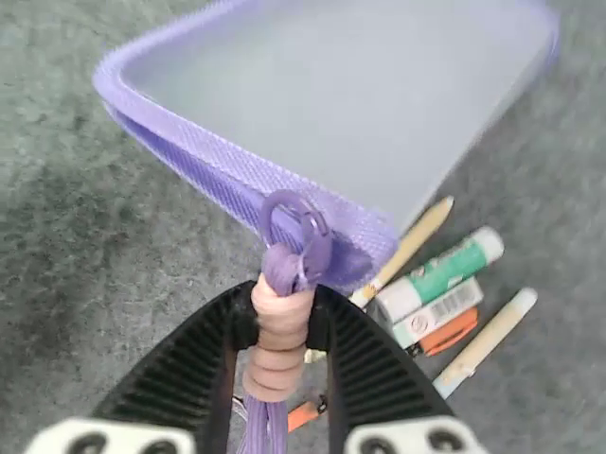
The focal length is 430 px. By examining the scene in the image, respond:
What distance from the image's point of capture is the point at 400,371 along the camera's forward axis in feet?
0.306

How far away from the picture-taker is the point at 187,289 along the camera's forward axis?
25.6 cm

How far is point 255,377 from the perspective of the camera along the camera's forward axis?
0.407 ft

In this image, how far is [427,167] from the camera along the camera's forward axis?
0.270m

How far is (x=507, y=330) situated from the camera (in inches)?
10.82

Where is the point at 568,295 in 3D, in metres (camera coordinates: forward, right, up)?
(0.283, 0.170, -0.045)

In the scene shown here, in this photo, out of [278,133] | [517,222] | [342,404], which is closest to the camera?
[342,404]

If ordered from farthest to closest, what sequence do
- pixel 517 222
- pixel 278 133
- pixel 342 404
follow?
pixel 517 222
pixel 278 133
pixel 342 404

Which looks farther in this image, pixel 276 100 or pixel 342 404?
pixel 276 100

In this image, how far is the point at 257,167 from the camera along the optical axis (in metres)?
0.136

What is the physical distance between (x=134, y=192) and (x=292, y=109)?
0.105 m

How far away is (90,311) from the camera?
0.816 ft

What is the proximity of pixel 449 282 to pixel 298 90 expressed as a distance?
14.8cm

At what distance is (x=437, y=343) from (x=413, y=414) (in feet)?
0.652

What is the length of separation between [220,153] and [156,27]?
0.157 m

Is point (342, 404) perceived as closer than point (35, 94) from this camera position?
Yes

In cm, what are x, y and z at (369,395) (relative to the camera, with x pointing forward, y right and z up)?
(8.7, 1.2, -3.4)

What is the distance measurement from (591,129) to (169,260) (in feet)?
0.937

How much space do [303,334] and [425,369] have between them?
18.1cm

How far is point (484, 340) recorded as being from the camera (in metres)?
0.274

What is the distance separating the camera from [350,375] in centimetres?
9.4

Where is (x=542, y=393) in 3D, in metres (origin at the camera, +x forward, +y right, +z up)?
(0.281, 0.151, -0.109)
